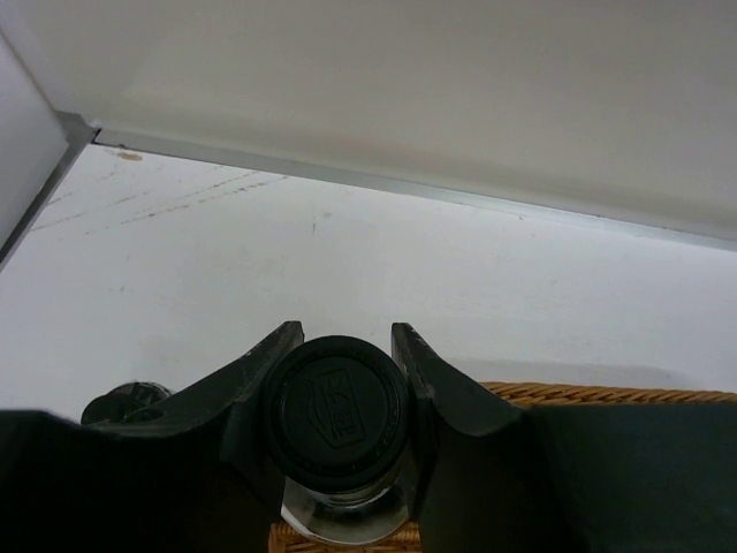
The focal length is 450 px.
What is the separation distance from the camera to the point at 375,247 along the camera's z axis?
47.3 cm

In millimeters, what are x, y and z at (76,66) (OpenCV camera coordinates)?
(-313, -239, 491)

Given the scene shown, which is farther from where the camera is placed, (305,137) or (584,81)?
(305,137)

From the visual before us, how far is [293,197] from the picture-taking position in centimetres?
50.0

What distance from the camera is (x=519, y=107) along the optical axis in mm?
423

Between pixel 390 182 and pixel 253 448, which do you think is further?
pixel 390 182

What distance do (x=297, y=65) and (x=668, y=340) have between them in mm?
451

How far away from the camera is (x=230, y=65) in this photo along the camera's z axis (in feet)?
1.47

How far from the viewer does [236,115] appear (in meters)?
0.51

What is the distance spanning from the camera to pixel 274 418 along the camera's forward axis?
0.302 feet

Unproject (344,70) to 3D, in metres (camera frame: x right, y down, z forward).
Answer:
(-0.014, -0.203, 0.428)

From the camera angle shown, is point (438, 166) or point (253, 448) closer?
point (253, 448)

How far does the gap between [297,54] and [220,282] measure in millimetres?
231

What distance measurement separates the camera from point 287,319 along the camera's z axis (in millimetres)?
429

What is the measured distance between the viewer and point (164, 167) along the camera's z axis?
20.26 inches

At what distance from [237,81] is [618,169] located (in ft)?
1.34

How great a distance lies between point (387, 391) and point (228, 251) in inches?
15.62
